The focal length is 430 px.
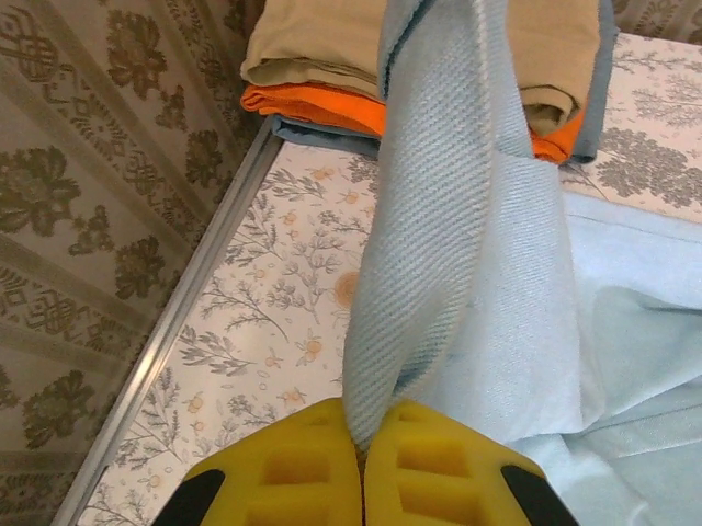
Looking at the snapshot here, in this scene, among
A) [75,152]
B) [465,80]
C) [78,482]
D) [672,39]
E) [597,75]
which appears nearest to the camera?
[465,80]

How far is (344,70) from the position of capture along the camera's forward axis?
0.401 meters

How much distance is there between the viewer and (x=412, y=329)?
76 millimetres

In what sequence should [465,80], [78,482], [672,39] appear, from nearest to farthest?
[465,80]
[78,482]
[672,39]

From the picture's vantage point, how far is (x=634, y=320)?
354 millimetres

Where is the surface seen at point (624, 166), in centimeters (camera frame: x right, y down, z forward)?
(28.5, -10.3, 44.7)

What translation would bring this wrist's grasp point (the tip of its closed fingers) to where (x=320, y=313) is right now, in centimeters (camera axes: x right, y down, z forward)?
(-3.4, 1.3, 31.4)

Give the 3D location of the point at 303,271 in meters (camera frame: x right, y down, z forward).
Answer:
(-0.051, 0.007, 0.428)

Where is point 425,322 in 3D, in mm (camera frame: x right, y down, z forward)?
(13, 11, 78)

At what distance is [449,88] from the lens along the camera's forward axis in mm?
74

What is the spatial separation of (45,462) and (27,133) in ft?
0.925

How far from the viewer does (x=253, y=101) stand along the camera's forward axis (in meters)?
0.447

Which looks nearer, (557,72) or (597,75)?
(557,72)

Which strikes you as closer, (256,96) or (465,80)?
(465,80)

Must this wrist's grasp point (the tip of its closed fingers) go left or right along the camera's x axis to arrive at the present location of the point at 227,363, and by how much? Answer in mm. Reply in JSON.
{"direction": "left", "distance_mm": 120}

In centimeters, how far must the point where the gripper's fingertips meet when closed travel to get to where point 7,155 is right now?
30.9

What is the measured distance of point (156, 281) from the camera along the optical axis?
1.482 ft

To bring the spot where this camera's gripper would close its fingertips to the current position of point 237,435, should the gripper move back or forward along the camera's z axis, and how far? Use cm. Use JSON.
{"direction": "forward", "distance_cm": 27.5}

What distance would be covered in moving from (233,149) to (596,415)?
1.530 feet

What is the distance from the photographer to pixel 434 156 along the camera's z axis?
7.5 cm

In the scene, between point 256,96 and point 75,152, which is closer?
point 75,152

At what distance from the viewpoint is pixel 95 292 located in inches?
14.77

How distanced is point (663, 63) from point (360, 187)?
39.2 cm

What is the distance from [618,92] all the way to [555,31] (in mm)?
171

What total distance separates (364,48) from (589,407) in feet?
1.178

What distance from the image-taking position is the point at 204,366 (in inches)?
15.58

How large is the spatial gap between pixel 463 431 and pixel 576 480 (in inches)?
11.53
